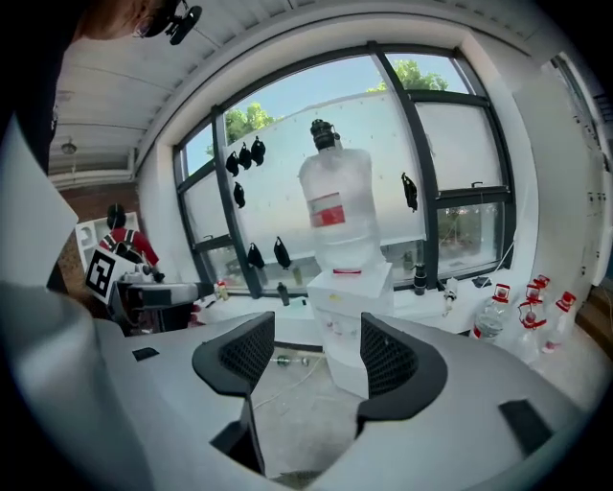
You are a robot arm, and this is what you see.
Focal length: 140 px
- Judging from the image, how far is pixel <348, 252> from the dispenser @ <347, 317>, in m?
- 0.248 m
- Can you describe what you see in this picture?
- A black gripper faces a white stand holding a large clear water bottle in front of big dark-framed windows, with black items hanging around it and red-capped plastic bottles off to the right.
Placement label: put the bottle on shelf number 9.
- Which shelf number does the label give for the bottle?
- Shelf number 9
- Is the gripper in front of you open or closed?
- Open
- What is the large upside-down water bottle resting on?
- A white stand
